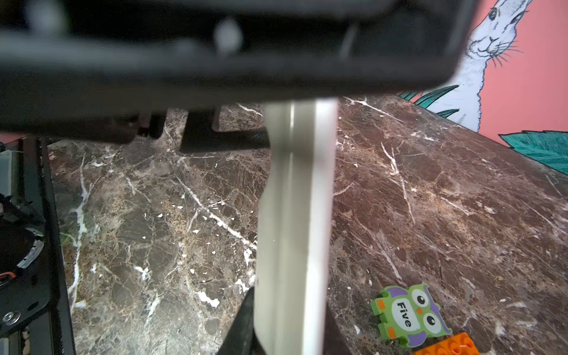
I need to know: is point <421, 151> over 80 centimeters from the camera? no
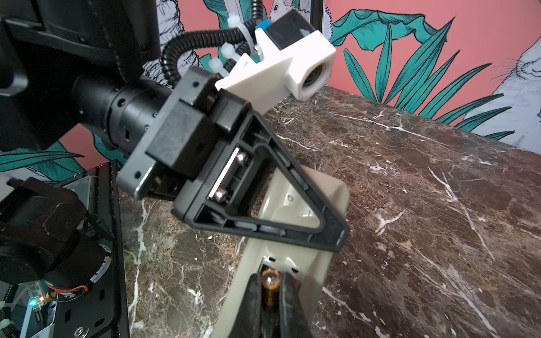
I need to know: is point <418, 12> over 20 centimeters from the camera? yes
